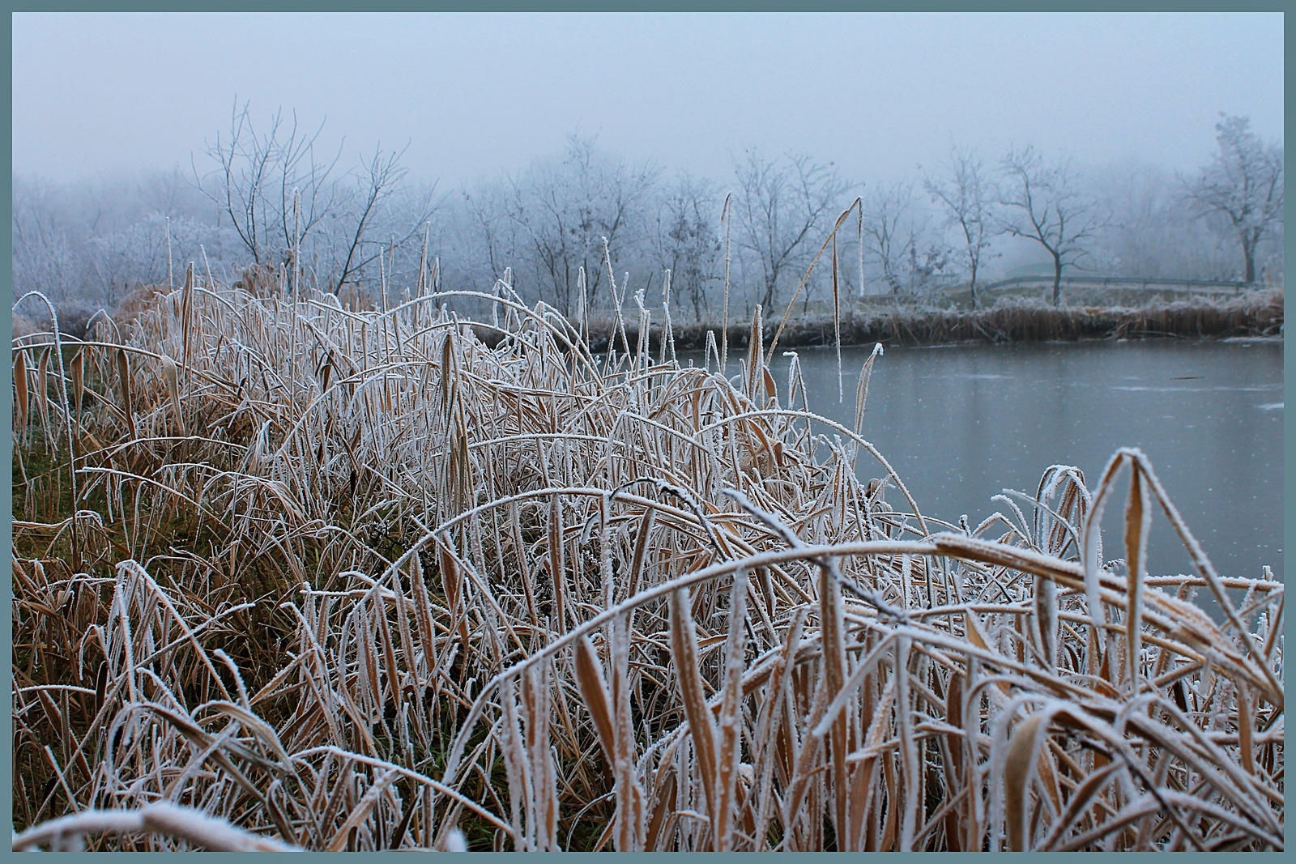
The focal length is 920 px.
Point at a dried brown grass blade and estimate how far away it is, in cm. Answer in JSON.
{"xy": [693, 695], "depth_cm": 126.0}
